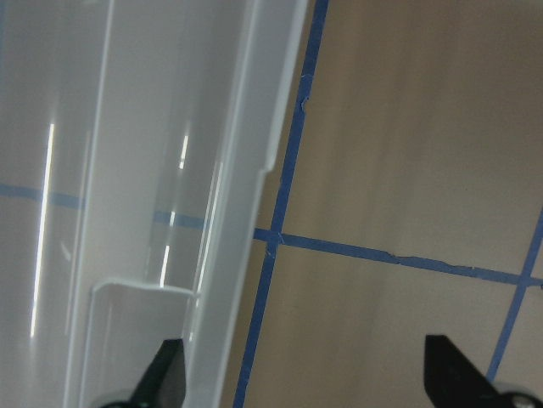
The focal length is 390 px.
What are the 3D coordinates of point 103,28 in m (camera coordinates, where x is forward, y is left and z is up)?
(0.315, 0.140, 0.139)

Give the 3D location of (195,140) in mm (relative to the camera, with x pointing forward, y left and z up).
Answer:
(338, 70, 52)

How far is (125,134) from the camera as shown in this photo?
0.333 metres

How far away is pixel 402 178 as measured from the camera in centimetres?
35.6

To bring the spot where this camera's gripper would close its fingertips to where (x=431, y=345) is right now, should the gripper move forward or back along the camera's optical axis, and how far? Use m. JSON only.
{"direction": "back", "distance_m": 0.020}

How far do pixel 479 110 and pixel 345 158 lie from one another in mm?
127

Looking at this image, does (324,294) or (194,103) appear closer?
(194,103)

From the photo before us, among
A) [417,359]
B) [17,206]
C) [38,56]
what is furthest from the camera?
[417,359]

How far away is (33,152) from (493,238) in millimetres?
421

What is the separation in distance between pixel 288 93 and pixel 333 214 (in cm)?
11.5

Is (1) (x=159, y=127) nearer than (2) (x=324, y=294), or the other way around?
(1) (x=159, y=127)

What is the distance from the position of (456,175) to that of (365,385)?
0.225 meters

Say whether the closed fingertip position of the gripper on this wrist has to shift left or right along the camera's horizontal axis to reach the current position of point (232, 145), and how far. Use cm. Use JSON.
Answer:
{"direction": "left", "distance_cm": 4.9}

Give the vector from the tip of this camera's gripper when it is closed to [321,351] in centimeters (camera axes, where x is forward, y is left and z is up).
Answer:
(22.4, -3.3, -8.7)

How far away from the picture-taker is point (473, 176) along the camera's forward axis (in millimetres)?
360

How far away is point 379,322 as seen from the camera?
1.253 feet

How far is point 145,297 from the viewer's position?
1.185 feet

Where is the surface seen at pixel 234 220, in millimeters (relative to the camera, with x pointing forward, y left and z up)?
(353, 38, -17)

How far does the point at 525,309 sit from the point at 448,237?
0.382 ft

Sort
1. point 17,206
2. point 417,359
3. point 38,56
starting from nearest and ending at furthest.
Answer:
point 38,56 < point 17,206 < point 417,359

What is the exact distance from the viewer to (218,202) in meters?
0.349

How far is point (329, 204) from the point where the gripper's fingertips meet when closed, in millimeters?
208

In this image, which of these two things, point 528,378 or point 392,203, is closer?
point 392,203

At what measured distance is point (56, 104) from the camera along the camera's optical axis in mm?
324

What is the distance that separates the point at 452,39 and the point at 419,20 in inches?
1.32

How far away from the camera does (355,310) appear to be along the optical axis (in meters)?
0.378

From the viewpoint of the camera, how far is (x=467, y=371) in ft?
0.385
